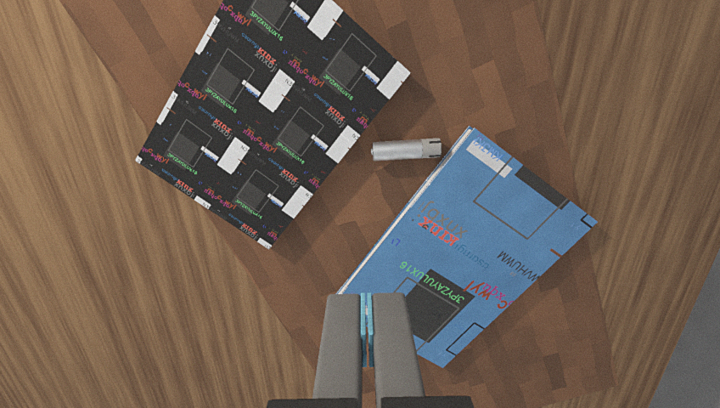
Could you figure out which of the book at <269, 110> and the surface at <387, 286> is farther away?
The surface at <387, 286>
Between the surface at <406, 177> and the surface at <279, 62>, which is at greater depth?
The surface at <406, 177>
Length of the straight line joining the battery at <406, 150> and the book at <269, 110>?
About 4.0 in
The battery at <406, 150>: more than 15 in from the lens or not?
No
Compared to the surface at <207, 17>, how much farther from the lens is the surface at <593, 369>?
About 4.4 in
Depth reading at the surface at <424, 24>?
About 8.2 in
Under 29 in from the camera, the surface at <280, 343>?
Yes
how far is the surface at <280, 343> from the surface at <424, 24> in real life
About 12.2 in
